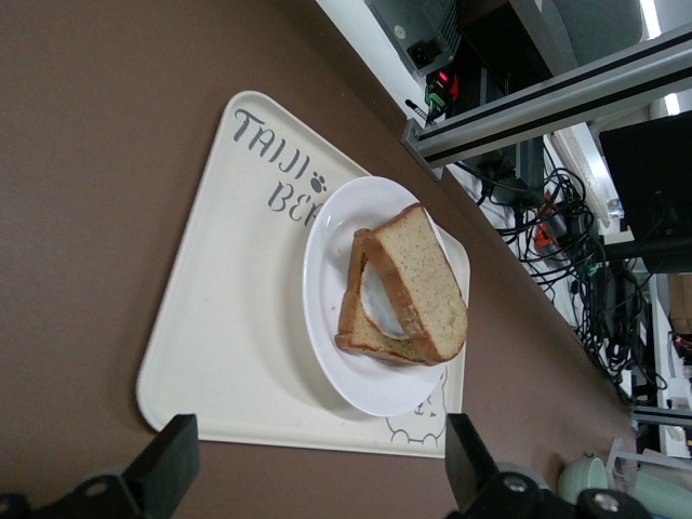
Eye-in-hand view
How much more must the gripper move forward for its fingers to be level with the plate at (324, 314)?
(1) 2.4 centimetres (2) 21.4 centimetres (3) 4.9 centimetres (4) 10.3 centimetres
2
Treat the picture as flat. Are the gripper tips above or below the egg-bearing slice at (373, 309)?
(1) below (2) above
1
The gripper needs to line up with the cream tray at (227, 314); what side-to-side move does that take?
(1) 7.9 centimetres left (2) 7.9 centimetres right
1
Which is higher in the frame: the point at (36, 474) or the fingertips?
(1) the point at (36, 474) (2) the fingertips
2
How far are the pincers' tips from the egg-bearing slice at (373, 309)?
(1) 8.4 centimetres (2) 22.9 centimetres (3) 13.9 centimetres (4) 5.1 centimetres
2
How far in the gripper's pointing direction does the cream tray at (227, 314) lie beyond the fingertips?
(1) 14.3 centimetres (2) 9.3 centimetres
1
